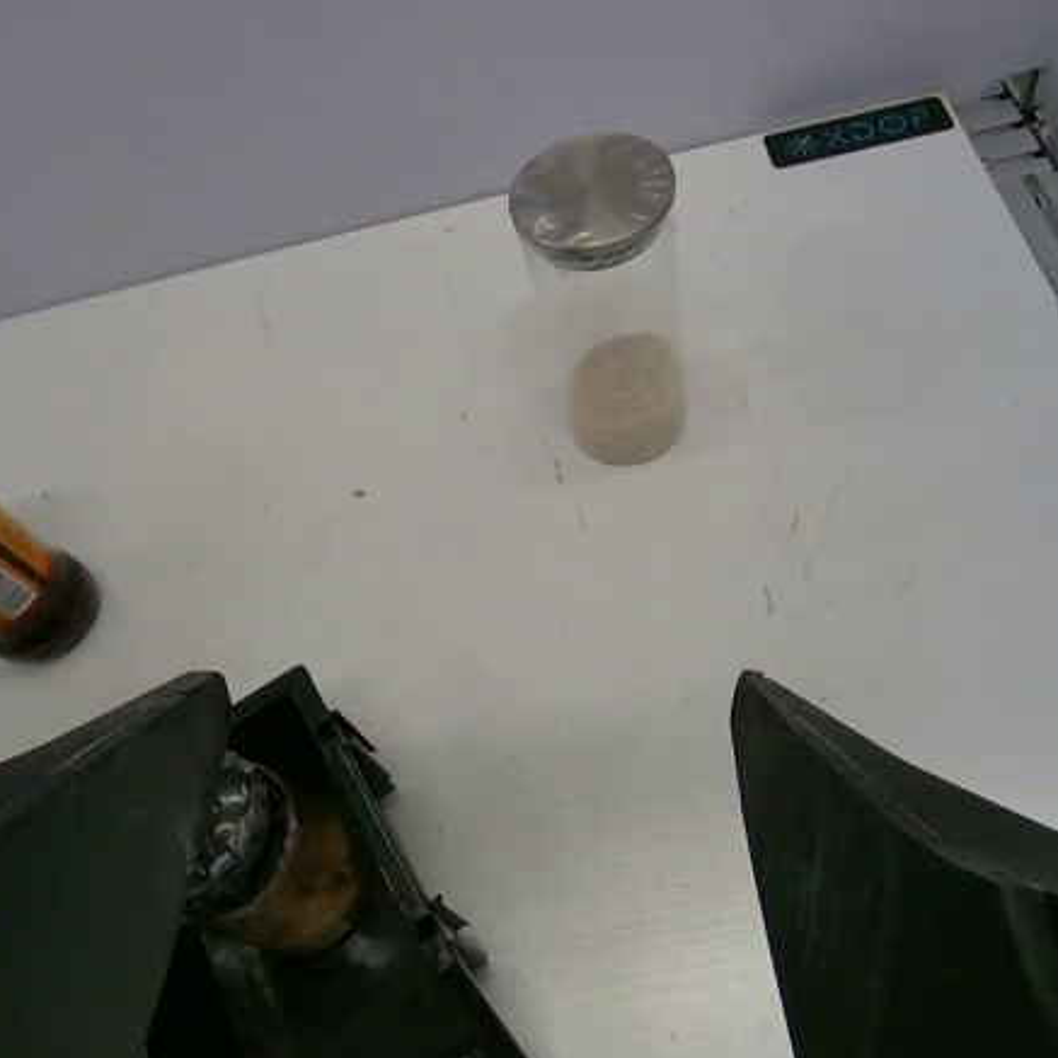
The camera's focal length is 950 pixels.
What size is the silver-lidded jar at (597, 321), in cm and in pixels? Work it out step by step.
Real size ≈ 16.0 cm
Edge pixels: (589, 136), (604, 460)
Apparent size = √((604 - 589)² + (460 - 136)²) = 324 px
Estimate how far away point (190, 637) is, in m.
0.51
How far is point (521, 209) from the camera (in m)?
0.39
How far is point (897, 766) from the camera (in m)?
0.11
